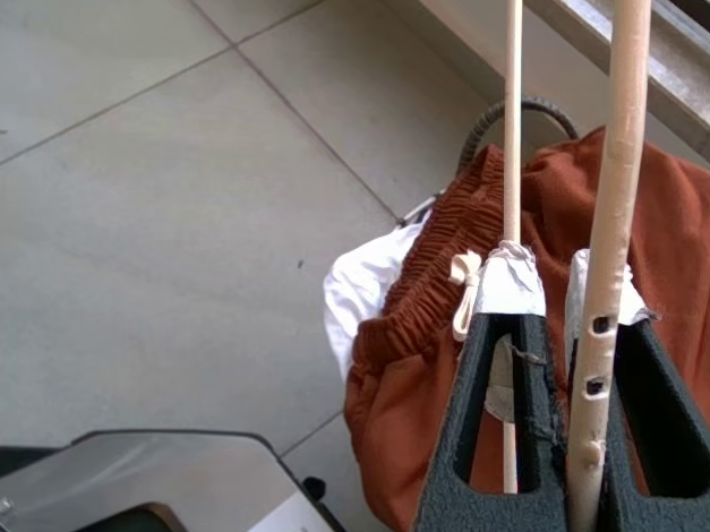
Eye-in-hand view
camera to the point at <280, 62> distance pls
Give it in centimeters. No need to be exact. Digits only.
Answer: 120
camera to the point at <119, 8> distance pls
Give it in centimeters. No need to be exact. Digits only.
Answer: 129
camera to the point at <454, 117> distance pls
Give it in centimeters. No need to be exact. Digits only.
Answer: 111
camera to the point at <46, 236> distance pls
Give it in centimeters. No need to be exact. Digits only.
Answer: 109
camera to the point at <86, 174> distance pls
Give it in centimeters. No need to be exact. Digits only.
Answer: 113
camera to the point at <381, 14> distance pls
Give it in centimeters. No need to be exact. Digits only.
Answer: 123
